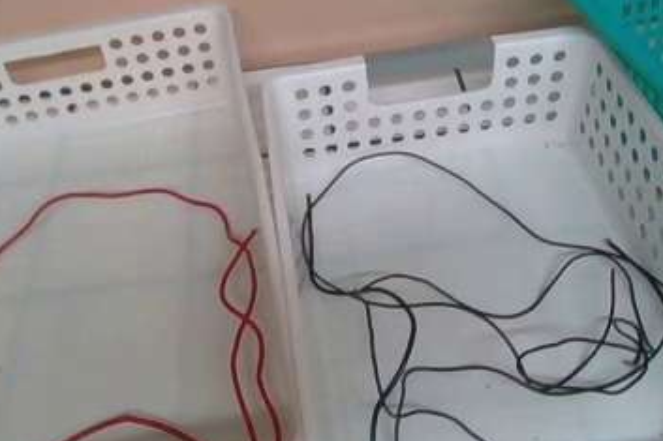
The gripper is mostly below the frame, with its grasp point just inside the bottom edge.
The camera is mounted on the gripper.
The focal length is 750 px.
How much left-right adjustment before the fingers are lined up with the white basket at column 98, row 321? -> 0.128 metres to the left.
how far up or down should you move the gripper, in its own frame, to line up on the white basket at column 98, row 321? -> 0.199 metres down.
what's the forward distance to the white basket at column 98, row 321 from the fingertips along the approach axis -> 0.276 metres.
